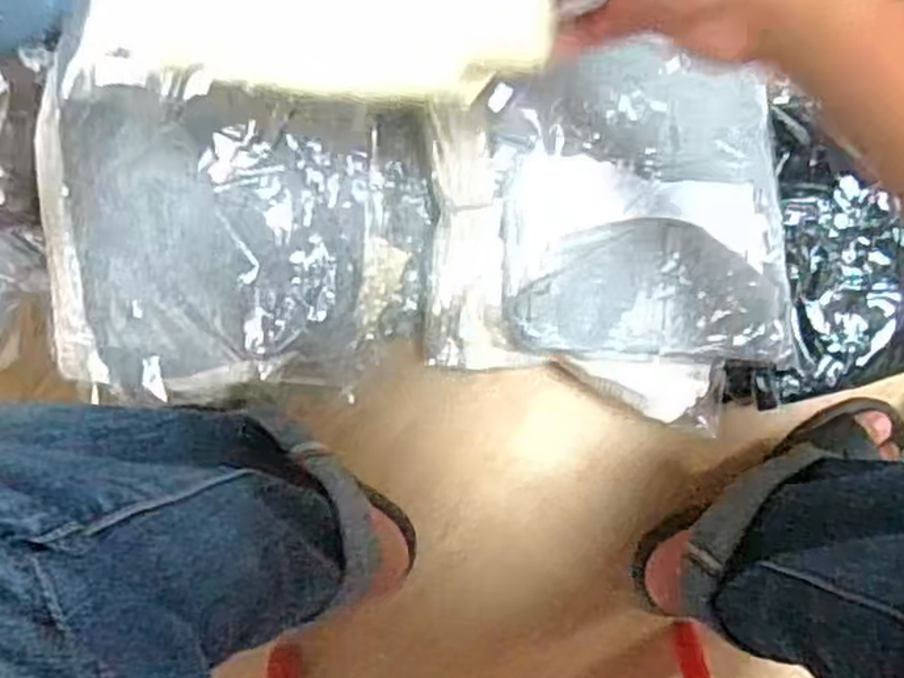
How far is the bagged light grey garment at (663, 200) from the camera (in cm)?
61.3
